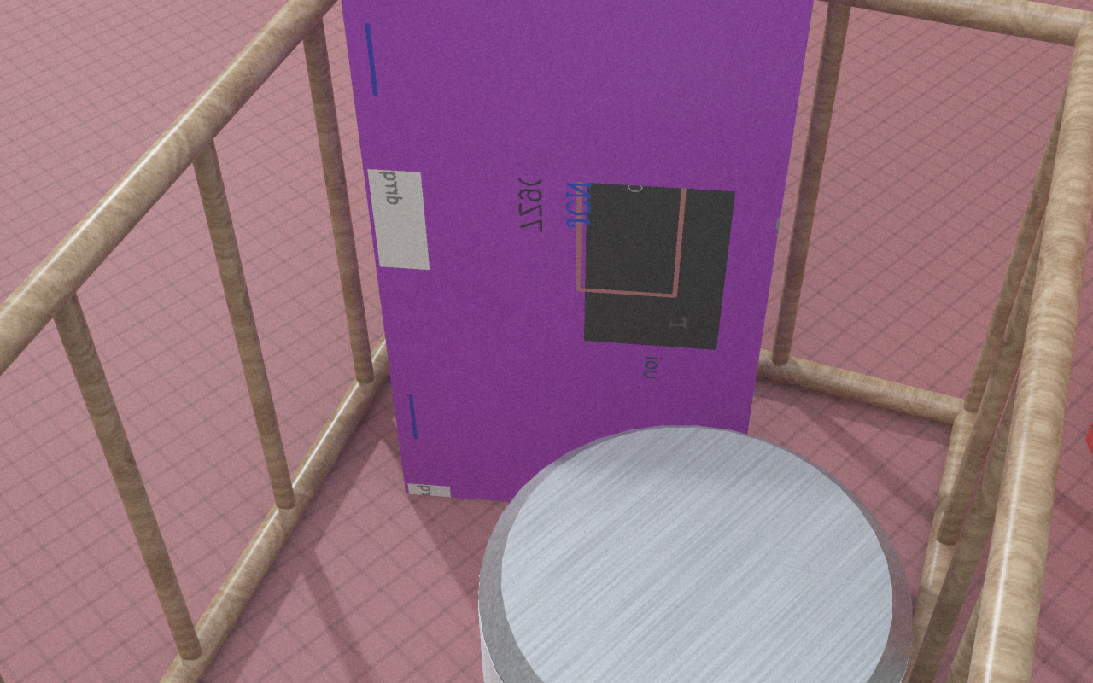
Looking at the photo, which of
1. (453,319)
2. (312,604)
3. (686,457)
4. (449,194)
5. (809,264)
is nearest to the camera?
(686,457)

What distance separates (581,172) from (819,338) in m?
0.157

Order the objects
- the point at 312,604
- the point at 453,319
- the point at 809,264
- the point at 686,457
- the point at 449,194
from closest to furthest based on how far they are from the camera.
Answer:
the point at 686,457 → the point at 449,194 → the point at 453,319 → the point at 312,604 → the point at 809,264

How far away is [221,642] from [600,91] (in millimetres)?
171

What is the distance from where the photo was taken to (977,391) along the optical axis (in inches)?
14.95

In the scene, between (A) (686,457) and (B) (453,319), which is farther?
(B) (453,319)

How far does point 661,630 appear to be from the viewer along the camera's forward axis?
21.9 cm

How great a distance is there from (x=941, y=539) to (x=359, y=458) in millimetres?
163

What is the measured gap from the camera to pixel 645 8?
26.0 centimetres

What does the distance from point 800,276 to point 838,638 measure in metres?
0.173

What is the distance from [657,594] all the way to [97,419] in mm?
119

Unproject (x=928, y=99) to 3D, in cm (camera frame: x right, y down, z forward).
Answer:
(14.6, -9.2, 51.1)

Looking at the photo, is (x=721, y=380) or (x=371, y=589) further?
(x=371, y=589)

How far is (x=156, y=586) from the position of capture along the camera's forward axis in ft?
1.011

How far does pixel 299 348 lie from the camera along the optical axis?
419 mm

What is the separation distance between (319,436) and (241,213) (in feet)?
0.386

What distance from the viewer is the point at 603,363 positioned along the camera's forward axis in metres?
0.331

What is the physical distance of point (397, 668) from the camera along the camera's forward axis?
0.339m

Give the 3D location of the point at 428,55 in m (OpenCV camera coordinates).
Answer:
(-0.024, -0.058, 0.272)

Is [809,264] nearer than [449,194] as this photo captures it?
No

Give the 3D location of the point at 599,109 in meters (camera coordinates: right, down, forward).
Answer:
(0.011, -0.048, 0.277)

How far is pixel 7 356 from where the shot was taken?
22.9 centimetres

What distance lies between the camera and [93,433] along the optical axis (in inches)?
15.56
